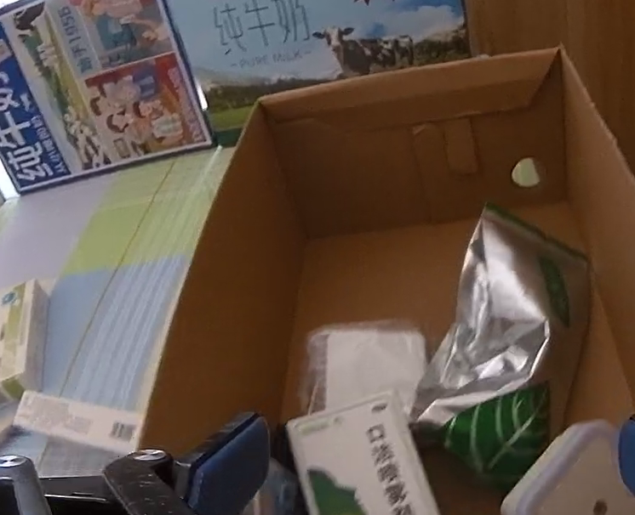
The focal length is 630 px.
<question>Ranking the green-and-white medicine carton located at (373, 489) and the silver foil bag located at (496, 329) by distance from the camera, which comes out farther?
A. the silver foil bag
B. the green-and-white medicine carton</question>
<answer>A.</answer>
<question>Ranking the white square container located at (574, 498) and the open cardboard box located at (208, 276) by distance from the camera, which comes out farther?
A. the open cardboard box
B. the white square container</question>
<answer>A.</answer>
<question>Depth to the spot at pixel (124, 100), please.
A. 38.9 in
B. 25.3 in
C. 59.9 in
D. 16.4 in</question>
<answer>B.</answer>
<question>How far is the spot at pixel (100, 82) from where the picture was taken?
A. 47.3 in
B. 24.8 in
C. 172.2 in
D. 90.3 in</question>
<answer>B.</answer>
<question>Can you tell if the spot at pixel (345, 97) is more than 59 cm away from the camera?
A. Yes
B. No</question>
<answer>B.</answer>
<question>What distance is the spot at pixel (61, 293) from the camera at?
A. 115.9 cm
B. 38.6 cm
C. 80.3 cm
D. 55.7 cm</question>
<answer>D.</answer>
